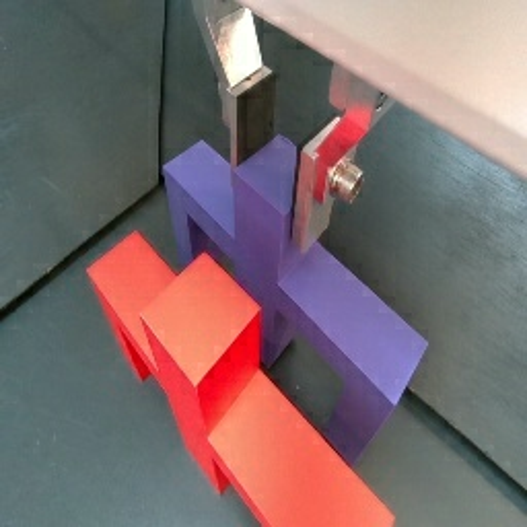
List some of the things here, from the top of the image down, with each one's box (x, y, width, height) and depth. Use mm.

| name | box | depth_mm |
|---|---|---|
| red block | [86, 233, 89, 146] | 161 |
| red block | [142, 255, 119, 237] | 109 |
| red block | [210, 371, 185, 156] | 117 |

